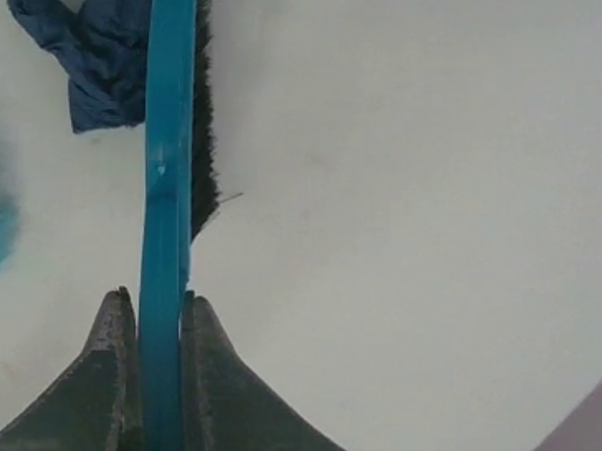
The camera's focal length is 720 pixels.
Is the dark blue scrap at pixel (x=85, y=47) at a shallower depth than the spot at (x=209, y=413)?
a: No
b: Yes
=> a
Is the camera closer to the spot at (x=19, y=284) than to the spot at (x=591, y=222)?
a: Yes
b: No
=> a
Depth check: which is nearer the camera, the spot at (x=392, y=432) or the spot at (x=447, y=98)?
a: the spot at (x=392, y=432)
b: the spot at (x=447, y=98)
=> b
